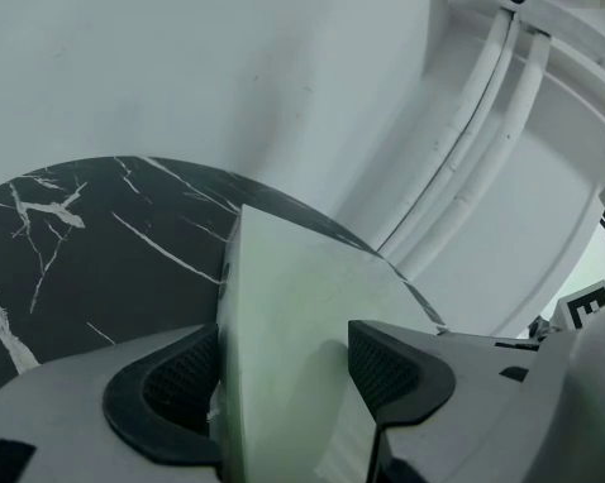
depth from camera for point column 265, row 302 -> 10.0cm
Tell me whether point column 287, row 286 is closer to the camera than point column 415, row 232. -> Yes
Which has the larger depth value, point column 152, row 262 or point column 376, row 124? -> Point column 376, row 124
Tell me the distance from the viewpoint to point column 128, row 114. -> 19.9cm
